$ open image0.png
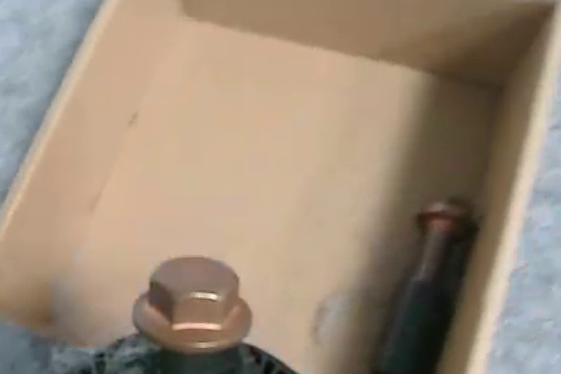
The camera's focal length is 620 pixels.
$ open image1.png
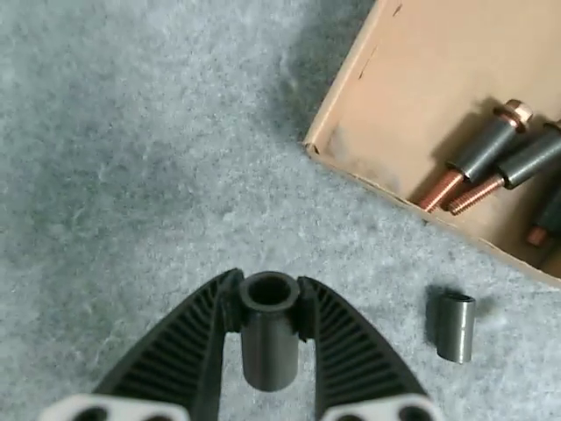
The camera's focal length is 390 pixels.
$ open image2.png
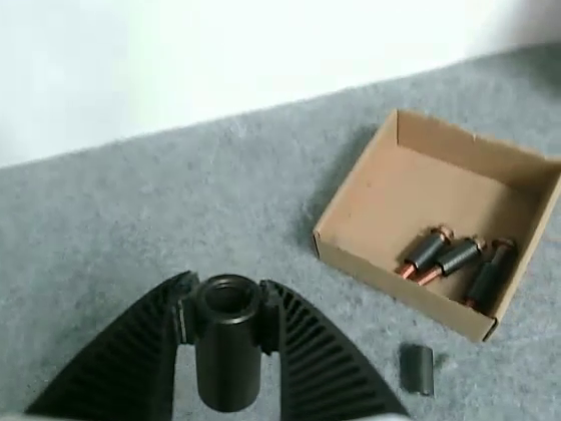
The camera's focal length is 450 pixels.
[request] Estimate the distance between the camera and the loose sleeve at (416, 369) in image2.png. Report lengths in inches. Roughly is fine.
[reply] Somewhere near 13 inches.
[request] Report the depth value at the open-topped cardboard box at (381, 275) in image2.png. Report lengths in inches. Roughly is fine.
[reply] It's about 14 inches away.
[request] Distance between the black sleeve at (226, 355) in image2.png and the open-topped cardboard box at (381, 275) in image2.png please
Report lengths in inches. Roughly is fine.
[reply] Somewhere around 11 inches.
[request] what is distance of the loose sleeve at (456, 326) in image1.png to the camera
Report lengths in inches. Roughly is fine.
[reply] Maybe 8 inches.
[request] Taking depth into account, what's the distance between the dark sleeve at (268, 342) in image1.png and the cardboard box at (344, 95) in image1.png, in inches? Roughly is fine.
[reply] Looks like 5 inches.
